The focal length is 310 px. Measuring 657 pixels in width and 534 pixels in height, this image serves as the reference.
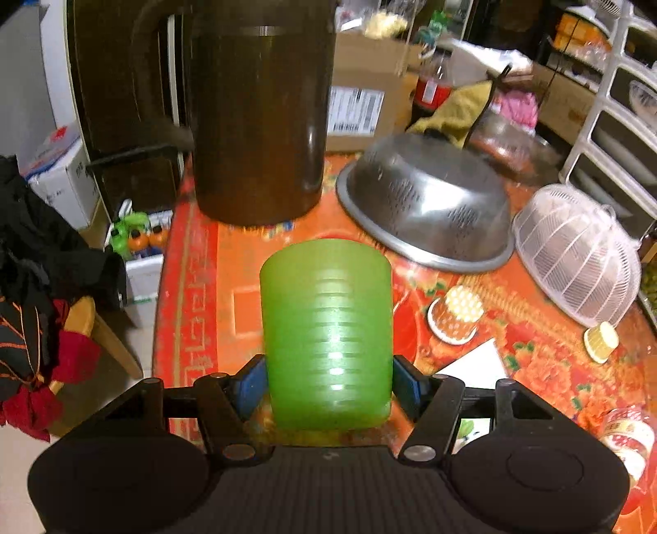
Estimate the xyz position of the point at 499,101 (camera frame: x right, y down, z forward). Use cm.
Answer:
(30.8, -33.8, 40.6)

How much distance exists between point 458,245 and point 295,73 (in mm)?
236

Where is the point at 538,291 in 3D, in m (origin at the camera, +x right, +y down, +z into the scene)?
(0.256, 0.002, 0.310)

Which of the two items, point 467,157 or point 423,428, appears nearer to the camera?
point 423,428

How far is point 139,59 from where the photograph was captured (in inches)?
6.26

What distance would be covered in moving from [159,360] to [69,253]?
63.5 cm

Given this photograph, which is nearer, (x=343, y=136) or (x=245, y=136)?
(x=245, y=136)

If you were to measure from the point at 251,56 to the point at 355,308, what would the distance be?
0.714ft

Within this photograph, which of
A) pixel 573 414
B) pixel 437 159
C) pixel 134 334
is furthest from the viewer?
pixel 134 334

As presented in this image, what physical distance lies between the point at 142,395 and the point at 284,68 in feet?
0.834

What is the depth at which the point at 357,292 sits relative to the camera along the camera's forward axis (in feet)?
0.429

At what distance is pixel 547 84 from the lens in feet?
2.266

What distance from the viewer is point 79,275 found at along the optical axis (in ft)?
1.886

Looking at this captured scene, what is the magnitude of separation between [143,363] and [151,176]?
2.069ft

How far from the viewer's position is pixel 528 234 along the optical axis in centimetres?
33.1

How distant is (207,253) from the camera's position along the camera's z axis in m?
0.282

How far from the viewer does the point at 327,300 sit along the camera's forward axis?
0.127 m

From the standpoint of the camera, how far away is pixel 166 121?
0.736ft

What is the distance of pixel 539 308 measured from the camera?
29.4cm

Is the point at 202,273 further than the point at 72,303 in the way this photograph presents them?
No

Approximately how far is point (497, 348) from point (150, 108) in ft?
1.273

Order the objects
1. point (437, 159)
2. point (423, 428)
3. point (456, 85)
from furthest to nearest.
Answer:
point (456, 85) → point (437, 159) → point (423, 428)

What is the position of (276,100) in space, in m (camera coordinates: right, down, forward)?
(-0.045, -0.165, 0.227)
